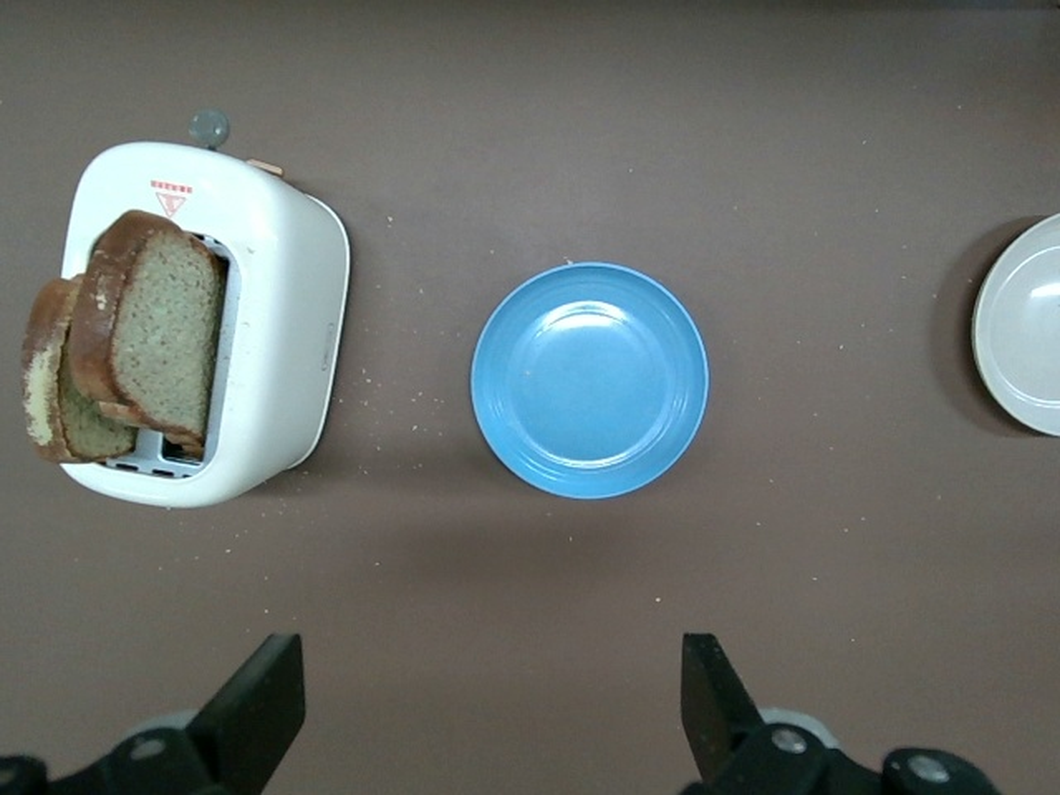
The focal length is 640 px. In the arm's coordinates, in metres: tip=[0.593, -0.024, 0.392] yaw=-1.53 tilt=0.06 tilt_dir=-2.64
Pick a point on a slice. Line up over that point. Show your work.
Slice: pixel (68, 429)
Spot straight below the gripper: (511, 411)
Gap right in the picture ≈ -0.228 m
Gap up in the picture ≈ 0.029 m, ignoring height (the point only appears below the landing spot because of the viewpoint)
Picture right, in the arm's axes = (cos(yaw), sin(yaw)) = (cos(-1.53), sin(-1.53)) = (0.041, -0.999)
Picture up, in the arm's axes = (-sin(yaw), cos(yaw)) = (0.999, 0.041)
Move = gap right × picture right + gap up × picture up = -0.228 × (0.041, -0.999) + 0.029 × (0.999, 0.041) = (0.020, 0.229) m
New position = tip + move = (0.593, -0.024) + (0.020, 0.229) = (0.613, 0.205) m
Distance to move = √(0.020² + 0.229²) = 0.230 m
Lined up already (within 0.02 m)? 0.230 ≥ 0.02, so no
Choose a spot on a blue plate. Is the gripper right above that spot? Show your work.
Blue plate: pixel (590, 376)
Spot straight below the gripper: (511, 411)
Gap right in the picture ≈ 0.068 m
Gap up in the picture ≈ 0.028 m
Picture right, in the arm's axes = (cos(yaw), sin(yaw)) = (cos(-1.53), sin(-1.53)) = (0.041, -0.999)
Picture up, in the arm's axes = (-sin(yaw), cos(yaw)) = (0.999, 0.041)
Move = gap right × picture right + gap up × picture up = 0.068 × (0.041, -0.999) + 0.028 × (0.999, 0.041) = (0.031, -0.067) m
New position = tip + move = (0.593, -0.024) + (0.031, -0.067) = (0.624, -0.091) m
Distance to move = √(0.031² + (-0.067)²) = 0.074 m
Lined up (within 0.02 m)? 0.074 ≥ 0.02, so no
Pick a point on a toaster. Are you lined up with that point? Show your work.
Toaster: pixel (282, 244)
Spot straight below the gripper: (511, 411)
Gap right in the picture ≈ -0.135 m
Gap up in the picture ≈ 0.129 m
Picture right, in the arm's axes = (cos(yaw), sin(yaw)) = (cos(-1.53), sin(-1.53)) = (0.041, -0.999)
Picture up, in the arm's axes = (-sin(yaw), cos(yaw)) = (0.999, 0.041)
Move = gap right × picture right + gap up × picture up = -0.135 × (0.041, -0.999) + 0.129 × (0.999, 0.041) = (0.123, 0.140) m
New position = tip + move = (0.593, -0.024) + (0.123, 0.140) = (0.716, 0.116) m
Distance to move = √(0.123² + 0.140²) = 0.186 m
Lined up (within 0.02 m)? 0.186 ≥ 0.02, so no
